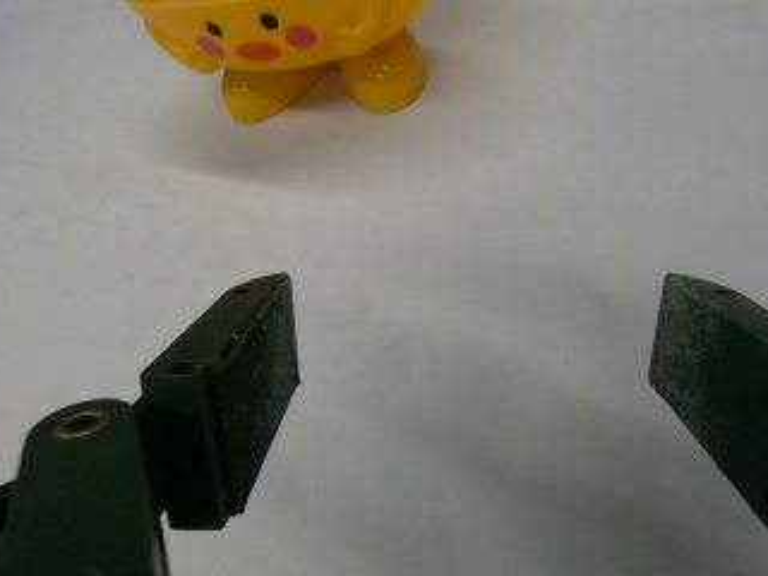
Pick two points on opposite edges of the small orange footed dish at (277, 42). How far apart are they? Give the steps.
Physical span ≈ 8.8 cm
Edges: (183, 62), (423, 62)
Span in the image = 423 - 183 = 240 px
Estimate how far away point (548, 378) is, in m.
0.131
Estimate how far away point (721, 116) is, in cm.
16.1
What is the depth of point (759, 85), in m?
0.164
